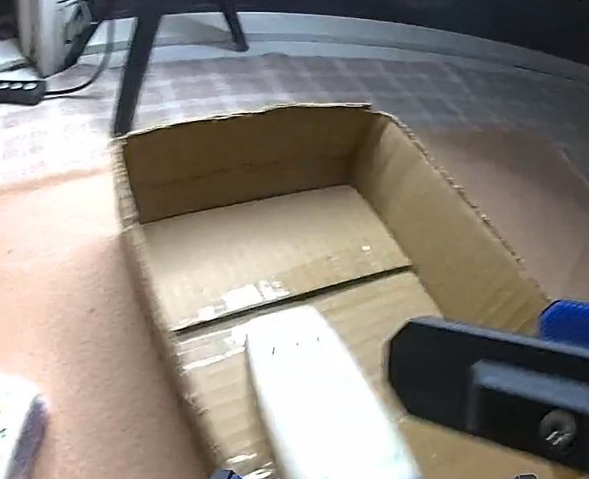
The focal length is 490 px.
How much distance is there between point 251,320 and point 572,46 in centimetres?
75.3

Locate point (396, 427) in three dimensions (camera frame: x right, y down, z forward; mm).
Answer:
(48, 90, 221)

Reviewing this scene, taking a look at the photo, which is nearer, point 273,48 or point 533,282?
point 533,282

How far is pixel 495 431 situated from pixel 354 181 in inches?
11.07

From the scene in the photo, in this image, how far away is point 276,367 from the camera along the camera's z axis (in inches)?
8.17

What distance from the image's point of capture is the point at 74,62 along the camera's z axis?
0.40 metres

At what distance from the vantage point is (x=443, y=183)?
0.27 metres

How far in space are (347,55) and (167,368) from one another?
408 millimetres

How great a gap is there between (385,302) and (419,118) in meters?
0.24

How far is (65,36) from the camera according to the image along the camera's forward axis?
0.37 m

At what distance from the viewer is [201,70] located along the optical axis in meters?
0.44

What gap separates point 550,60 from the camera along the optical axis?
26.95 inches

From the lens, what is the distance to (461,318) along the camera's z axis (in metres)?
0.27

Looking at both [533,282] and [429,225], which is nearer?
[533,282]

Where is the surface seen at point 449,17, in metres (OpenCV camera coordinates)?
(0.190, -0.307, 0.589)

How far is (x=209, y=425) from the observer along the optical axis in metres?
0.15

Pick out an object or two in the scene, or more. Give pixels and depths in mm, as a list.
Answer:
- sunscreen bottle (349, 452): 171 mm

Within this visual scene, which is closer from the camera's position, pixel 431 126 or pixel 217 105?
pixel 217 105
